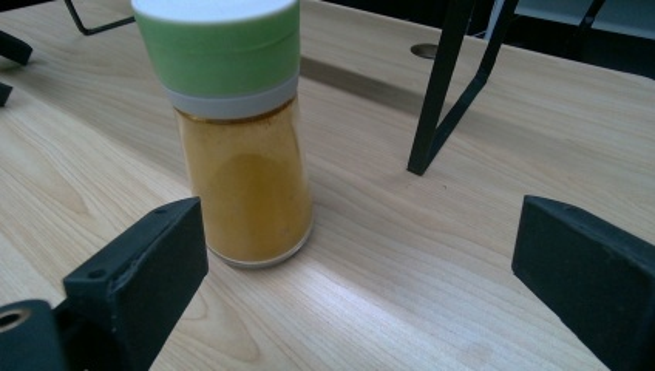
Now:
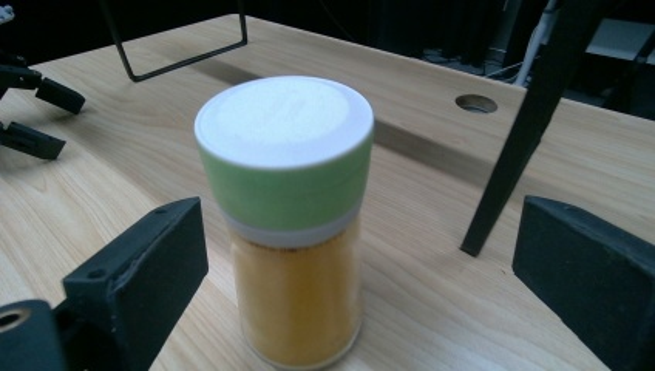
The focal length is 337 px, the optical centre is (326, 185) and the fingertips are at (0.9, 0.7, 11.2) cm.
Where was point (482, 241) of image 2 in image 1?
[427, 163]
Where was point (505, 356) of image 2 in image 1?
[443, 249]
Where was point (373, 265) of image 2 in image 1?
[326, 185]
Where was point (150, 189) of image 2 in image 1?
[108, 130]
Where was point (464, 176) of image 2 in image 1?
[414, 112]
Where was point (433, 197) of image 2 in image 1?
[384, 129]
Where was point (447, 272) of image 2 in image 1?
[394, 188]
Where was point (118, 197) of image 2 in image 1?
[74, 138]
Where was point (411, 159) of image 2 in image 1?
[365, 99]
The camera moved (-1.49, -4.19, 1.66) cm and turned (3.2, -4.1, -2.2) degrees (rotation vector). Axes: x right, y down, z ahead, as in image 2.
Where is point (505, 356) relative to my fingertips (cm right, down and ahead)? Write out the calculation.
Same point in image 1: (443, 249)
Lens distortion: small
With the camera's turn undone = (443, 249) rotated by (-3.2, 4.1, 2.2) degrees = (469, 276)
Shift in y = 276 - 356 = -80 px
Pixels from centre = 276 - 185 = 91 px
Depth = (focal length * move down - pixels from centre * move ahead) / shift = (337 * (-4.19) - 91 * 1.66) / (-80) = (-1412.03 - 151.06) / (-80) = -1563.09 / (-80) = 19.5 cm
Right of the camera: about 10.5 cm
Down from the camera: about 10.0 cm
Offset = (right, down, depth) - fingertips = (10.5, 10.0, 19.5) - (0.9, 0.7, 11.2) = (9.6, 9.3, 8.3) cm
Is that point where the fingertips would close? no
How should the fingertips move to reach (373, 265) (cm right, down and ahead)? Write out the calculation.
Same point in image 1: (326, 185)
Lens distortion: small
With the camera's turn undone = (326, 185) rotated by (-3.2, 4.1, 2.2) degrees = (350, 204)
Shift in y = 204 - 265 = -61 px
Pixels from centre = 204 - 185 = 19 px
Depth = (focal length * move down - pixels from centre * move ahead) / shift = (337 * (-4.19) - 19 * 1.66) / (-61) = (-1412.03 - 31.54) / (-61) = -1443.57 / (-61) = 23.7 cm
Right of the camera = (x - centre x) * depth / focal length = (373 - 326) * 23.7 / 337 = 3.3 cm
Down from the camera = (y - centre y) * depth / focal length = (265 - 185) * 23.7 / 337 = 5.6 cm
Offset = (right, down, depth) - fingertips = (3.3, 5.6, 23.7) - (0.9, 0.7, 11.2) = (2.4, 4.9, 12.5) cm
Is that point where the fingertips would close? no
